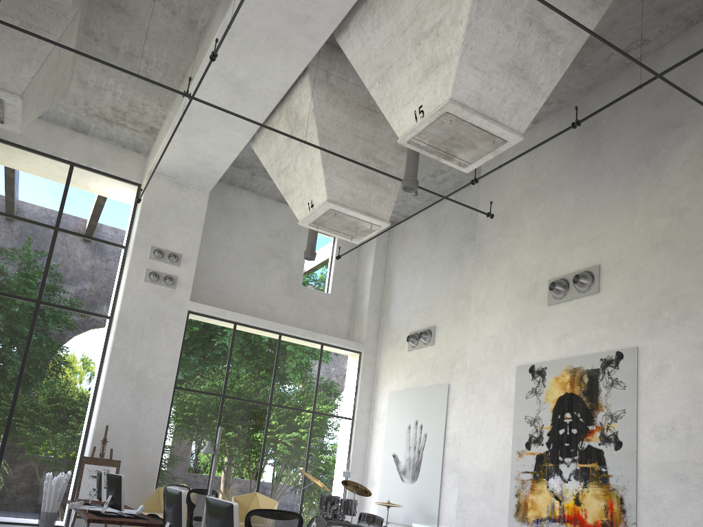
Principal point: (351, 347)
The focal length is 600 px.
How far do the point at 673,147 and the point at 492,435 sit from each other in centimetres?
531

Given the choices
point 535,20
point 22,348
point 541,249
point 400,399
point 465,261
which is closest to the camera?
point 535,20

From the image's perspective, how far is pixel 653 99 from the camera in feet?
30.0

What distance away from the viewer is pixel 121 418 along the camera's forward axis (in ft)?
40.9

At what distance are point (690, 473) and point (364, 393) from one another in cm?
882

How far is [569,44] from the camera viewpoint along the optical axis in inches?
281

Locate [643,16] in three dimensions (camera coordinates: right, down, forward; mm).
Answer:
(4236, -4796, 8745)

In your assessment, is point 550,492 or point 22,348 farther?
point 22,348

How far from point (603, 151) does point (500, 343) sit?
3603mm

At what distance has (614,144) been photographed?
31.7 feet

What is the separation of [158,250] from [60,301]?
1693cm

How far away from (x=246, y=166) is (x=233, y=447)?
57.5 ft

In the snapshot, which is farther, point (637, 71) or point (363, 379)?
point (363, 379)

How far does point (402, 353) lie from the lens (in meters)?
14.7

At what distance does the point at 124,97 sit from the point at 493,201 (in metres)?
7.72

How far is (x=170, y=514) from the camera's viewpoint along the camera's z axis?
527cm

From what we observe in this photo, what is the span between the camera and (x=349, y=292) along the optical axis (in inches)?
651

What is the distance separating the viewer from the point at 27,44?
7882 mm

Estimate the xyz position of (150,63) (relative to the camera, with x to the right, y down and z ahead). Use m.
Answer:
(-3.67, -5.20, 11.03)

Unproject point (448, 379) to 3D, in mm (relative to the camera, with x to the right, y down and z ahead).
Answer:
(2076, 694, 12885)

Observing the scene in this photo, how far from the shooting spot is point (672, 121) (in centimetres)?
878

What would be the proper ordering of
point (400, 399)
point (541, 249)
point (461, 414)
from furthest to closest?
1. point (400, 399)
2. point (461, 414)
3. point (541, 249)

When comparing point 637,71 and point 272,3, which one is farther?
point 637,71
